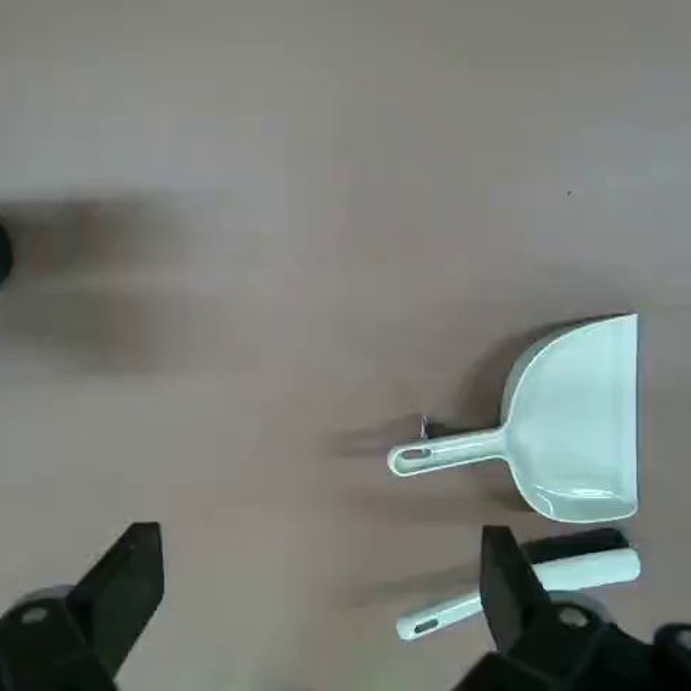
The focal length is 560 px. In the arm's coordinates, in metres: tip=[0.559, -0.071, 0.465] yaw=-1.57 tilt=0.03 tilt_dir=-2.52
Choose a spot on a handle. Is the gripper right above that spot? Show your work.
Handle: pixel (446, 452)
Where the gripper would land: (347, 336)
Error right in the image ≈ 0.104 m
Error up in the image ≈ -0.118 m
Image right, in the arm's axes = (cos(yaw), sin(yaw)) = (cos(-1.57), sin(-1.57)) = (0.001, -1.000)
Image up, in the arm's axes = (-sin(yaw), cos(yaw)) = (1.000, 0.001)
Move = error right × image right + error up × image up = 0.104 × (0.001, -1.000) + (-0.118) × (1.000, 0.001) = (-0.118, -0.104) m
Target = tip + move = (0.559, -0.071) + (-0.118, -0.104) = (0.441, -0.175) m
Length of the move = √((-0.118)² + (-0.104)²) = 0.157 m
Lined up (within 0.02 m)? 0.157 ≥ 0.02, so no
